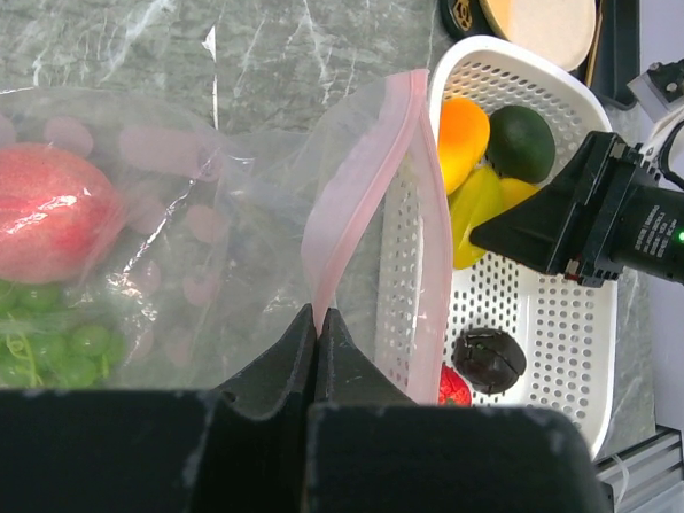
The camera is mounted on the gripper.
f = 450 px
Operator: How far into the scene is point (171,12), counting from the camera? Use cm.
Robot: 31.4 centimeters or so.
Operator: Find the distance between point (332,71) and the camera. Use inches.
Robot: 14.9 inches.
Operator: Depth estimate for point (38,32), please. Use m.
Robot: Depth: 0.273 meters.
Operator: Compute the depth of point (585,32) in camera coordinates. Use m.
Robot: That's 0.546 meters.
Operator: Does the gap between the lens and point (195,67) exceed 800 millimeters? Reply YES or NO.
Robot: NO.
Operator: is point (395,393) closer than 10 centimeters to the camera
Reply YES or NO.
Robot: YES.
